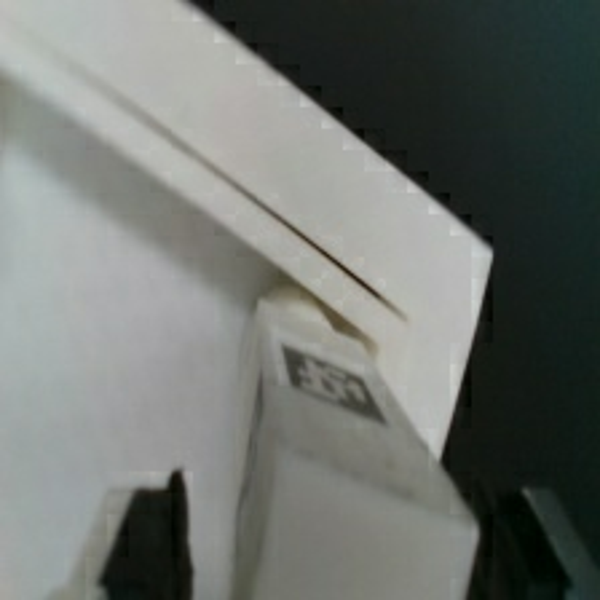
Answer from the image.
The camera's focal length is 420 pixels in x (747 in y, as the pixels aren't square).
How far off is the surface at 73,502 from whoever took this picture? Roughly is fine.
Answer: 6 inches.
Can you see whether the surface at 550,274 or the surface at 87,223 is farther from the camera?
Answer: The surface at 550,274.
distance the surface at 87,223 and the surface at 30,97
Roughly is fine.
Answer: 1 inch.
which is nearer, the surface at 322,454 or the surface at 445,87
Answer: The surface at 322,454.
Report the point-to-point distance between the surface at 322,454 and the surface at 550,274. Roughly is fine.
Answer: 5 inches.
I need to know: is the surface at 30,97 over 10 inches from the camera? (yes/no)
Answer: No.
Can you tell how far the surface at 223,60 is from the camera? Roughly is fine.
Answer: 5 inches.
